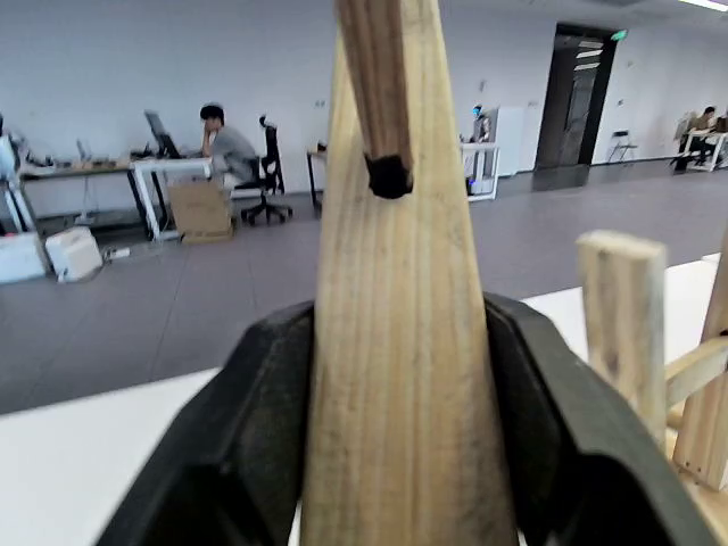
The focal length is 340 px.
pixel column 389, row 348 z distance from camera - 77 mm
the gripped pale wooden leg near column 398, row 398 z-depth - 74 mm
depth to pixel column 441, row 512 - 67 mm
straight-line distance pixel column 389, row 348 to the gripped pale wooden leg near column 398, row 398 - 11 mm
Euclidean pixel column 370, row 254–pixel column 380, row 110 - 31 mm
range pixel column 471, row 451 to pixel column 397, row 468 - 15 mm
